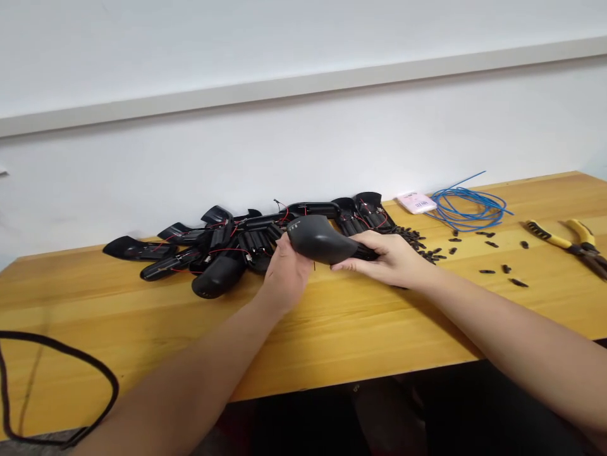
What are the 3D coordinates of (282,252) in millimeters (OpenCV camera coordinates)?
(-25, 38, 238)

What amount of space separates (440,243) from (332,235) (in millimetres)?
273

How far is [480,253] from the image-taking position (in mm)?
346

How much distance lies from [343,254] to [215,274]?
8.66 inches

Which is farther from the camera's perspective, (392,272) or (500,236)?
(500,236)

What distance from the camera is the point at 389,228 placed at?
1.287 ft

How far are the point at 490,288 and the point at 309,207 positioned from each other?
0.361m

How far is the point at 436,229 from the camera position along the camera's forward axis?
40.0 cm

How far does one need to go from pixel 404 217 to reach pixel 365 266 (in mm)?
264

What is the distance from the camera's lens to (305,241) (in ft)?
0.748

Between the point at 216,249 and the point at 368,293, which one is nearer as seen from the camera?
the point at 368,293

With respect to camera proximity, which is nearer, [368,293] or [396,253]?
[396,253]

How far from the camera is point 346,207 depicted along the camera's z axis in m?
0.442

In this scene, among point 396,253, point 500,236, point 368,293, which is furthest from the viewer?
point 500,236

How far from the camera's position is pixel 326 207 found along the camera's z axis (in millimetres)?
426

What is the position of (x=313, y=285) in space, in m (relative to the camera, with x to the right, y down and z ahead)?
(0.018, 0.132, 0.348)

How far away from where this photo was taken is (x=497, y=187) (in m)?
0.469

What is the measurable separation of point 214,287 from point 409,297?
30.8cm

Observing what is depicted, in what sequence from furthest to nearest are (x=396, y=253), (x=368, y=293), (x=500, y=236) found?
(x=500, y=236)
(x=368, y=293)
(x=396, y=253)

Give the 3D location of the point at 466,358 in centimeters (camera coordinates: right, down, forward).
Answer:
(19.9, 21.1, 23.5)

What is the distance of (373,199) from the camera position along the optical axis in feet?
1.501

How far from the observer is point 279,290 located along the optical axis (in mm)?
231

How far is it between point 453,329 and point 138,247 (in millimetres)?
637
